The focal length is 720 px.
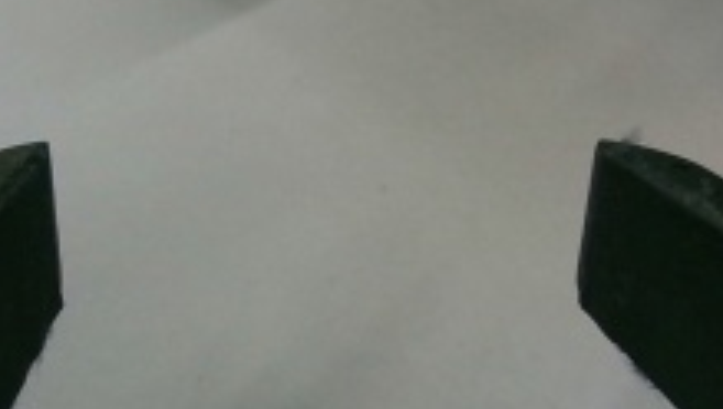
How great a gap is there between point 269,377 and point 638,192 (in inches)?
3.59

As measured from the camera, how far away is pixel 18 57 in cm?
20.1

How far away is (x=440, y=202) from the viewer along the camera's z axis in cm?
19.8

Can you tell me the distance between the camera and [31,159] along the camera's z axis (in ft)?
0.28

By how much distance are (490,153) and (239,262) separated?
0.275 ft

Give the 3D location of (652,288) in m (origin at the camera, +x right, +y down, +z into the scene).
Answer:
(0.034, 0.010, 0.091)

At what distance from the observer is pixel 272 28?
0.23 m

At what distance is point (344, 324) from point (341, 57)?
0.323ft

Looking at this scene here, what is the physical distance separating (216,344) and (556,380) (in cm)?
7.5

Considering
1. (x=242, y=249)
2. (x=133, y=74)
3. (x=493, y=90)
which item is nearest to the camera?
(x=242, y=249)

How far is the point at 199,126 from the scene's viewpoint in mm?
198

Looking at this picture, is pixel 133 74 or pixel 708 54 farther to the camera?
pixel 708 54

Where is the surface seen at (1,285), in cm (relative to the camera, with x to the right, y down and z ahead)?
(-4.0, 0.9, 7.6)

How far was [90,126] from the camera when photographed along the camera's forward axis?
0.19 meters

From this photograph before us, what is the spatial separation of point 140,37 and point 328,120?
0.07 meters

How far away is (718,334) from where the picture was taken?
8.3cm

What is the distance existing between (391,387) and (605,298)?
70 millimetres

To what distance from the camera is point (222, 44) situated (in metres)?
0.23

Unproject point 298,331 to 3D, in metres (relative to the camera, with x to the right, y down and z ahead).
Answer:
(-0.015, 0.028, 0.163)

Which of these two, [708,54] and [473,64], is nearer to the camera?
[473,64]

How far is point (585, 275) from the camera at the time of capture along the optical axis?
0.10m

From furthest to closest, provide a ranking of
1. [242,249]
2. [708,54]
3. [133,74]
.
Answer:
[708,54]
[133,74]
[242,249]

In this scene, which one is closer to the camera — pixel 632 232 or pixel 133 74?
pixel 632 232
